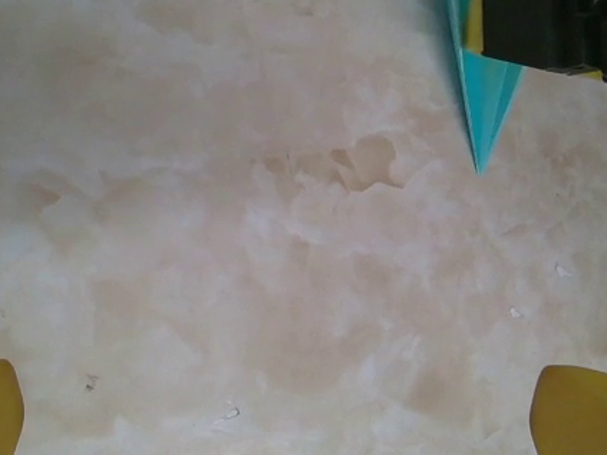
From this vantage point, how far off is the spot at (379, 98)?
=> 28.0 cm
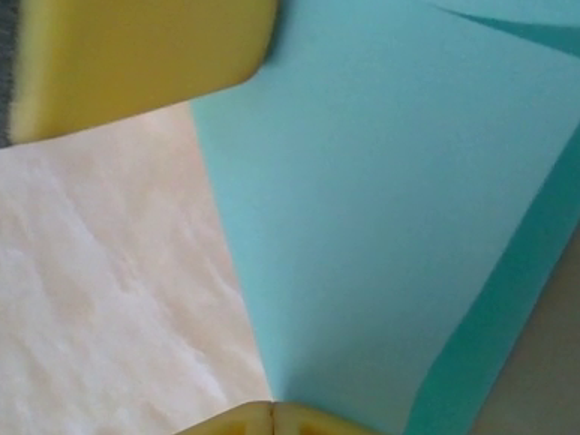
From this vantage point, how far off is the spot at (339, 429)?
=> 8.1 cm
